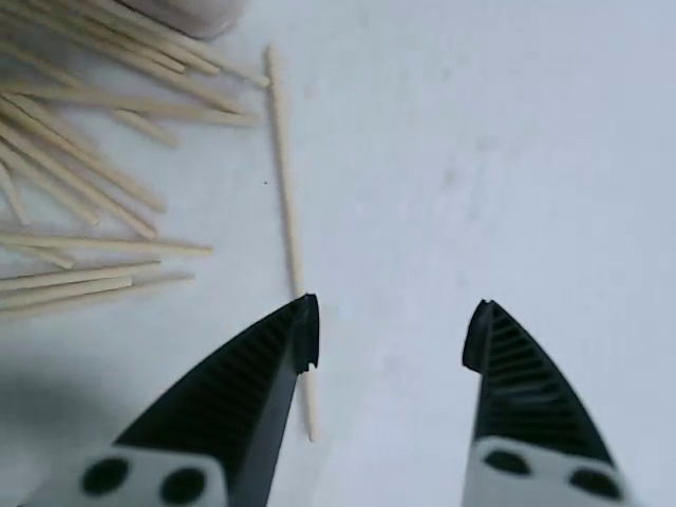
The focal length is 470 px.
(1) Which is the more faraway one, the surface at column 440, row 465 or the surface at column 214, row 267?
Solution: the surface at column 440, row 465
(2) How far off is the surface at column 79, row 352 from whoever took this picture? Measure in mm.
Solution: 227 millimetres
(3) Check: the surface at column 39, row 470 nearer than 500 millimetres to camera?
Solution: yep
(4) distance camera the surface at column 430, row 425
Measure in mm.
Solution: 267 millimetres
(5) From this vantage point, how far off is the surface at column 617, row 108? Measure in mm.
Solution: 258 millimetres
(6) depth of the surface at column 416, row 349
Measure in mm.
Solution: 258 millimetres
